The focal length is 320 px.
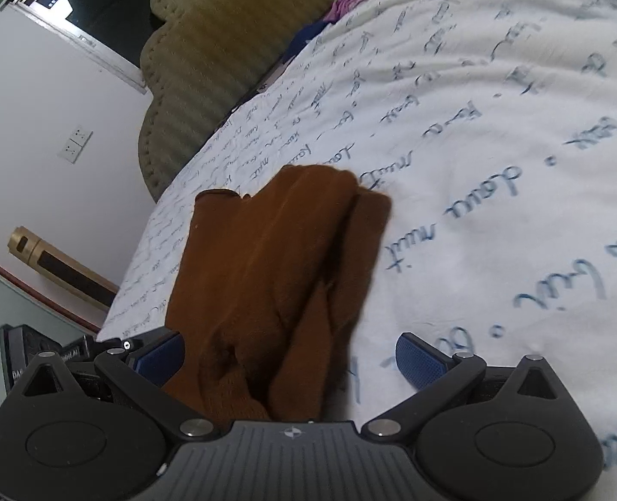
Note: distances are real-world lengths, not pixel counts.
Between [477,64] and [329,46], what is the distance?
407 millimetres

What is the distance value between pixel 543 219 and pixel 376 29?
39.9 centimetres

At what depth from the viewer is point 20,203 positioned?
1031 mm

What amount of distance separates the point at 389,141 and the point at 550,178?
0.135 meters

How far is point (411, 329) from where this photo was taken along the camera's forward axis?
5.57 inches

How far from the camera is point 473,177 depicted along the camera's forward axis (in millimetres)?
155

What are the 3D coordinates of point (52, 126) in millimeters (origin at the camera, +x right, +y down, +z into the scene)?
(-1154, -581, 1020)

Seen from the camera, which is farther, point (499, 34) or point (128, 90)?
point (128, 90)

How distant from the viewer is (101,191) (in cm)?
122.4

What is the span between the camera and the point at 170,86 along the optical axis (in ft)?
3.896

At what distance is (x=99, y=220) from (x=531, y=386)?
1584 mm

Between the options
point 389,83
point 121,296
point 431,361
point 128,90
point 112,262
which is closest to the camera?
point 431,361

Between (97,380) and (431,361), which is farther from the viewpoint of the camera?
(431,361)

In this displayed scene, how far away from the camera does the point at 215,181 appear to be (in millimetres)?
580

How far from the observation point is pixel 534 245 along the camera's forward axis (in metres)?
0.113

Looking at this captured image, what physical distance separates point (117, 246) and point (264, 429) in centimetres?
156.0

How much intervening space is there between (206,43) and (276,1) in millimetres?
438

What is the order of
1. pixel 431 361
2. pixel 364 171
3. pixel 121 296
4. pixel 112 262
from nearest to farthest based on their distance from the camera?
pixel 431 361 → pixel 364 171 → pixel 121 296 → pixel 112 262

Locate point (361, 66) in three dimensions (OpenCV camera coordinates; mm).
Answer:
(67, -225, 341)

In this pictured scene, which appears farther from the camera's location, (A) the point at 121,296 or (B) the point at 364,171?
(A) the point at 121,296

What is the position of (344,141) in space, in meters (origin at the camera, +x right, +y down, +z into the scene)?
(0.035, -0.103, 0.289)

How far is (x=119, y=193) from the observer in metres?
1.266

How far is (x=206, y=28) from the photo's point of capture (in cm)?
116.0
